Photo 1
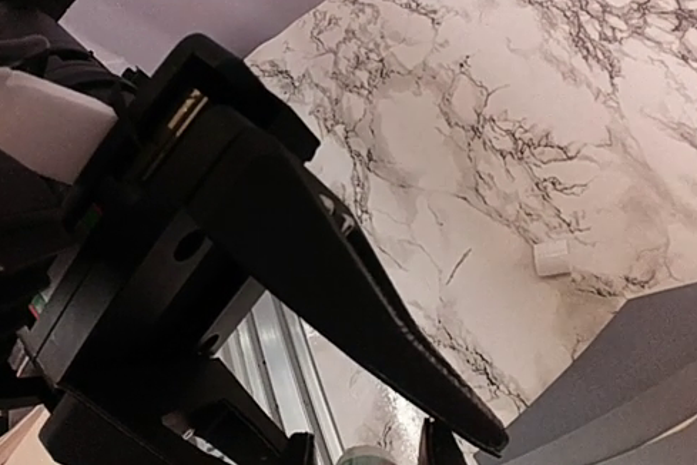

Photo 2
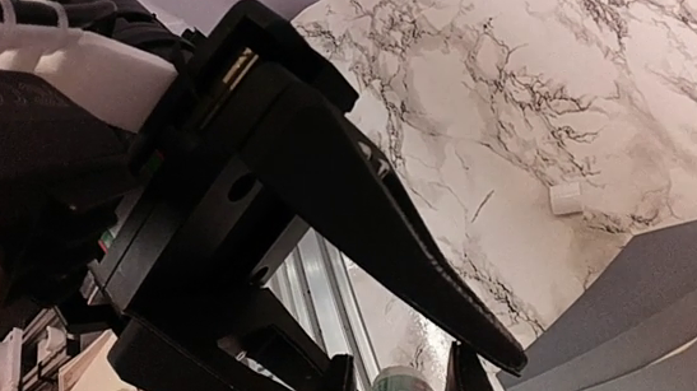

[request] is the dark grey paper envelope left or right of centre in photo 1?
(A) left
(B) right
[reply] B
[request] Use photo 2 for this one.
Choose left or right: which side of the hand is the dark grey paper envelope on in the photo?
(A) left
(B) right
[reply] B
